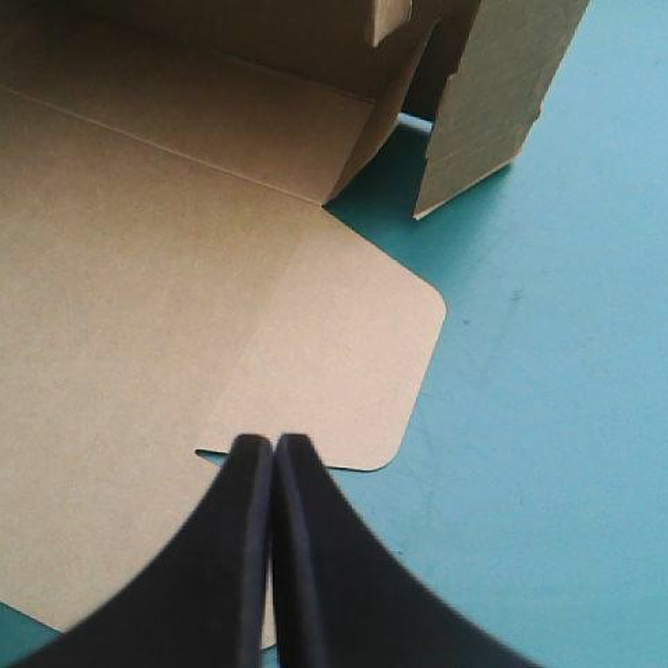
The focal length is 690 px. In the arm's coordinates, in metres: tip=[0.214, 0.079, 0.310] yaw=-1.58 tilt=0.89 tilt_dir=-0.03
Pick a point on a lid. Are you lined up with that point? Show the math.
Lid: pixel (71, 279)
Going straight down, the gripper lands at: (246, 623)
Error right in the picture ≈ -0.113 m
Error up in the picture ≈ 0.185 m
Picture right, in the arm's axes = (cos(yaw), sin(yaw)) = (cos(-1.58), sin(-1.58)) = (-0.009, -1.000)
Picture up, in the arm's axes = (-sin(yaw), cos(yaw)) = (1.000, -0.009)
Move = error right × picture right + error up × picture up = -0.113 × (-0.009, -1.000) + 0.185 × (1.000, -0.009) = (0.186, 0.111) m
Target = tip + move = (0.214, 0.079) + (0.186, 0.111) = (0.400, 0.190) m
Length of the move = √(0.186² + 0.111²) = 0.217 m
Lined up (within 0.02 m)? 0.217 ≥ 0.02, so no
